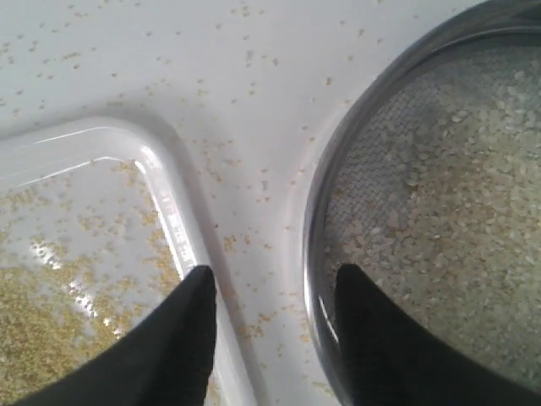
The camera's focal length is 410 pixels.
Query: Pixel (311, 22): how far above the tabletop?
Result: 0 centimetres
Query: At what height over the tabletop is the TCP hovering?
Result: 8 centimetres
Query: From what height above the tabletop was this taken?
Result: 20 centimetres
